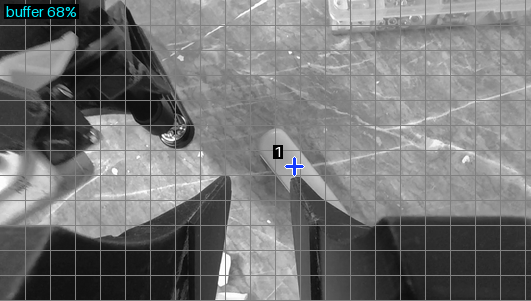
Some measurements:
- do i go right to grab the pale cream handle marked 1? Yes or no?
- Yes
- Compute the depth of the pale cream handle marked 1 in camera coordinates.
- Approximately 8.9 inches
